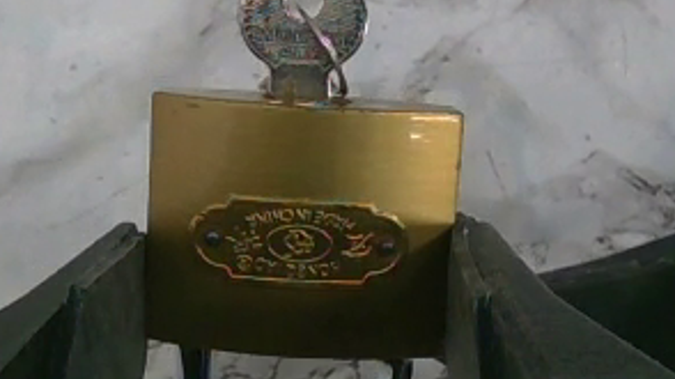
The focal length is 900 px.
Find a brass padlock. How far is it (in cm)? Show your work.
Position in the image: (299, 198)
Edge pixels: (152, 153), (457, 167)
Size in the image = √((457 − 152)² + (167 − 153)²) = 305 px
Real size ≈ 4.6 cm
Depth = focal length × real size ÷ size in the image = 900 × 4.6 ÷ 305 = 13.6 cm
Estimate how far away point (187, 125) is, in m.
0.133
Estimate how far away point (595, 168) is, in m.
0.360
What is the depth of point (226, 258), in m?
0.136
